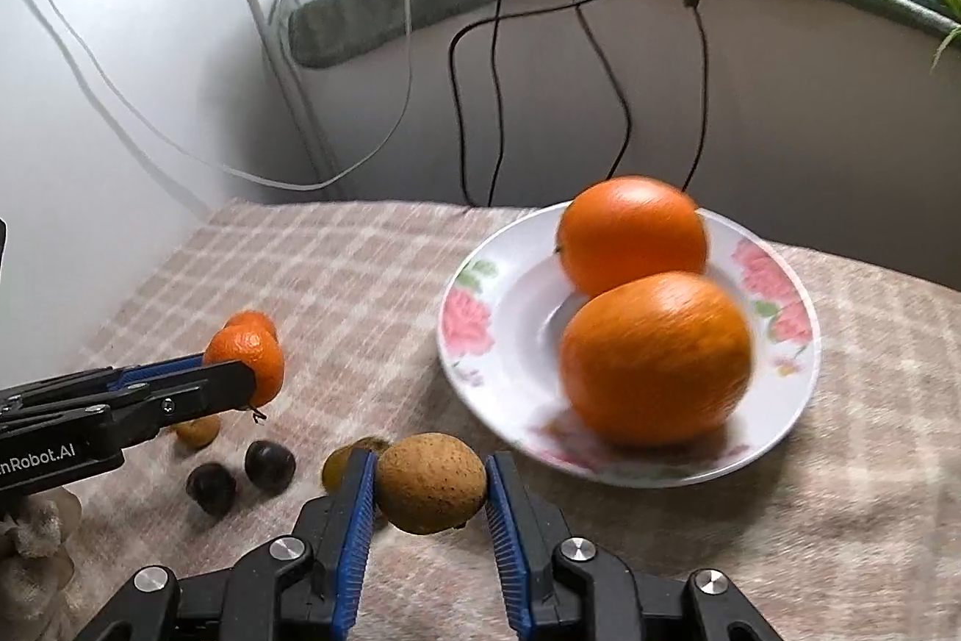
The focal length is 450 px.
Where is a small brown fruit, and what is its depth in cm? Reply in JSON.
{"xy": [430, 484], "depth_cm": 10.3}
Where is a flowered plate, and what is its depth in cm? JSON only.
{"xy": [482, 296], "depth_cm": 22.3}
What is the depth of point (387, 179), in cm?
55.2
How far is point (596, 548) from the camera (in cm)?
7.6
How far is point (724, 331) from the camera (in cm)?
11.6
